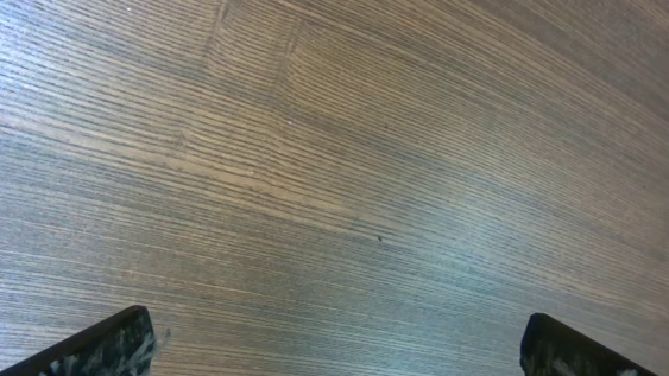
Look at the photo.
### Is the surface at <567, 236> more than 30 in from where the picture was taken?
No

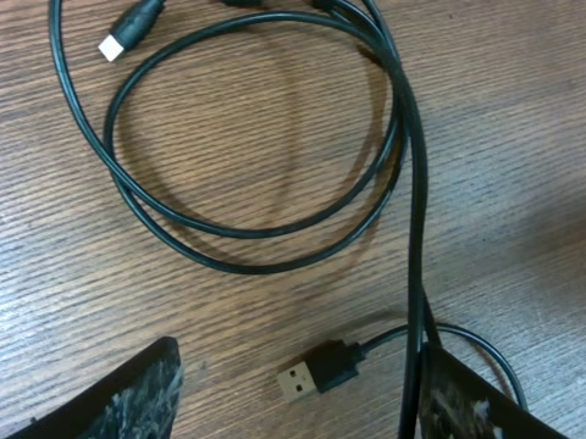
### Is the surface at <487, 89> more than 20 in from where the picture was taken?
No

